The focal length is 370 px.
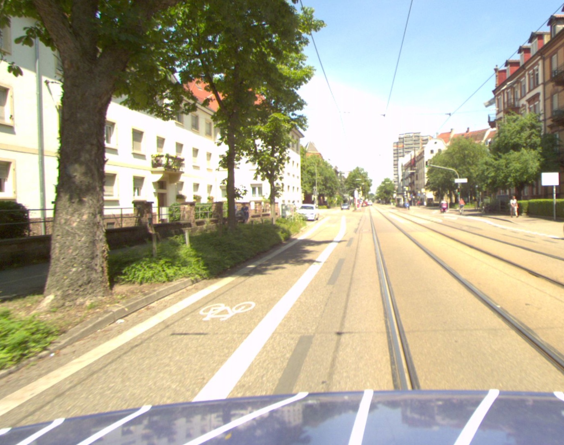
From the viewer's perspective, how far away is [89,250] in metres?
6.64

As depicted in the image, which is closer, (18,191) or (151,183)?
(18,191)

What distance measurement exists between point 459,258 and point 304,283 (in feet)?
14.0

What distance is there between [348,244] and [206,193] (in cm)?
2375

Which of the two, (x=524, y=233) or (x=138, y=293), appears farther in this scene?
(x=524, y=233)

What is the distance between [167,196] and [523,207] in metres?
27.1

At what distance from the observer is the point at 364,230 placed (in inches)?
803

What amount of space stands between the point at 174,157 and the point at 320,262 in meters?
20.3

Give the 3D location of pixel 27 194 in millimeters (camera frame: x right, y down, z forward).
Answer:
(-10397, -1267, 18940)

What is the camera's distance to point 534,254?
869 cm

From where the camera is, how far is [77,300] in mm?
6484

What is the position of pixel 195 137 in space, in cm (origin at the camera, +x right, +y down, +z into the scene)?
(-673, -730, 3397)

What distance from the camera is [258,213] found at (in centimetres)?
3094

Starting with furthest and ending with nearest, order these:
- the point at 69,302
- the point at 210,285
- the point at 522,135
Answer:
the point at 522,135 → the point at 210,285 → the point at 69,302

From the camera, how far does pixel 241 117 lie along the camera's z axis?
1332cm

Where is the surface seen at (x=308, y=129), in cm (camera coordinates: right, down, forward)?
(150, -468, 1862)

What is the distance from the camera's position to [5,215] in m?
11.3

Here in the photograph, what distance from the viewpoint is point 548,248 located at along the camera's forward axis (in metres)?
9.66

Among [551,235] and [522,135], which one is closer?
[551,235]

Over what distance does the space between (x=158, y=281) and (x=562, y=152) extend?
3416 centimetres

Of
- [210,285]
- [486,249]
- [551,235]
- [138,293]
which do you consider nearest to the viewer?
[138,293]

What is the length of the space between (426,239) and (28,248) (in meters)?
11.9

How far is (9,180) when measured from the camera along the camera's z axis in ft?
59.8
